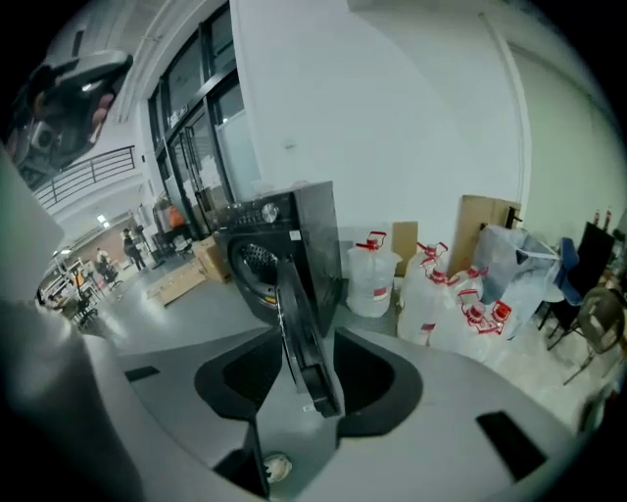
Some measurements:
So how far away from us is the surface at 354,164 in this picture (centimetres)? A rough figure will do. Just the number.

95

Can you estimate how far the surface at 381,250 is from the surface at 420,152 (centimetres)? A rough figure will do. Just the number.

74

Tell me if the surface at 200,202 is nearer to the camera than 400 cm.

Yep.

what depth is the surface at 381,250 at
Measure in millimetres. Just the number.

731

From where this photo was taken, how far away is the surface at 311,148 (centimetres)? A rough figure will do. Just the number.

100

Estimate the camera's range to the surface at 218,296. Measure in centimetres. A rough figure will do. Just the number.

131

